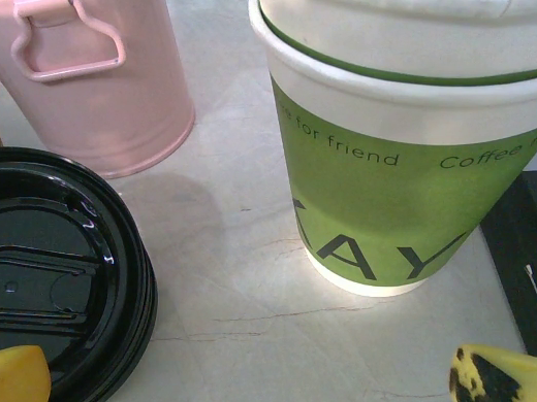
(1) Viewed in portrait after a clockwise quarter-turn, does the black lid near (32, 258) lie toward the top or bottom?
Solution: top
(2) To make the lidless green cup near (399, 166)'s bounding box enclose the black lid near (32, 258) as well, do you extend it on the right or left side?
Solution: left
(3) Of the black lid near (32, 258) and the lidless green cup near (399, 166), is the black lid near (32, 258) the one that isn't nearer the camera?
Solution: yes
(4) Considering only the black lid near (32, 258) and the lidless green cup near (399, 166), is the lidless green cup near (399, 166) in the foreground or the background?
Solution: the foreground
